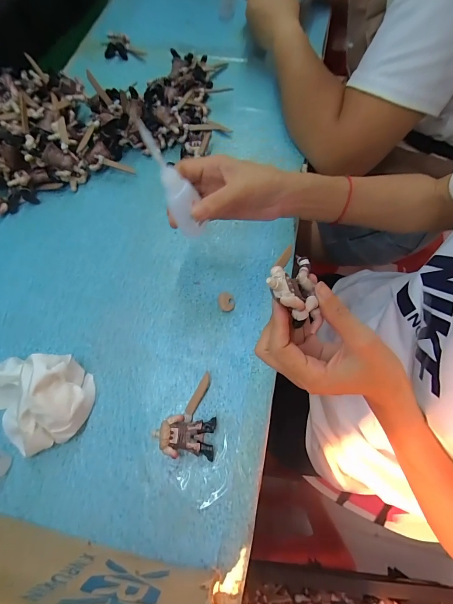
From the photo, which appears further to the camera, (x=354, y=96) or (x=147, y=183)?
(x=147, y=183)

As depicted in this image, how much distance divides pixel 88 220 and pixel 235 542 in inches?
15.59

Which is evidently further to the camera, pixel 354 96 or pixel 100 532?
pixel 354 96

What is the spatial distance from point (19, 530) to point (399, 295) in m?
0.431

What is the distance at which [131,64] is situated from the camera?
53.6 cm

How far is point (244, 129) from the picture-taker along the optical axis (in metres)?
0.472

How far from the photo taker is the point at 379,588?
42.4 centimetres

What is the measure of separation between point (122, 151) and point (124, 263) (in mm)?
181

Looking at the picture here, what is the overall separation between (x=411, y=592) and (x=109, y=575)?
44.9cm

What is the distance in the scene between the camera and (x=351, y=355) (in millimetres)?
222

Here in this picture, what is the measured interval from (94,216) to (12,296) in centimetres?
14.0

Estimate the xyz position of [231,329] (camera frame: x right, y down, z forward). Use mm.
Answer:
(6, 31, 345)

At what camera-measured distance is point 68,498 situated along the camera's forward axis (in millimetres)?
281

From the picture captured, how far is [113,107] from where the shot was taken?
0.424 metres

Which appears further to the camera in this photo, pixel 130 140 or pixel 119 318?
pixel 130 140

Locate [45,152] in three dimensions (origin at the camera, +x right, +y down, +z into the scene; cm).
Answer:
(-22.7, -18.7, 38.3)

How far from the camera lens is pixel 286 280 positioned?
218 mm

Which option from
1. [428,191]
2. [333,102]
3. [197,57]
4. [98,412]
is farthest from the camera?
[197,57]

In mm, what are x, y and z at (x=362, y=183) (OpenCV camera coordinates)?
(150, -130, 337)

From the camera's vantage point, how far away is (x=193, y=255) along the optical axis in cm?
38.4

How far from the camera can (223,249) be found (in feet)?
1.280

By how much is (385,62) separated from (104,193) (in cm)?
37.0

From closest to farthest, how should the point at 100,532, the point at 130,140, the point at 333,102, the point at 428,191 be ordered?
the point at 100,532
the point at 428,191
the point at 333,102
the point at 130,140
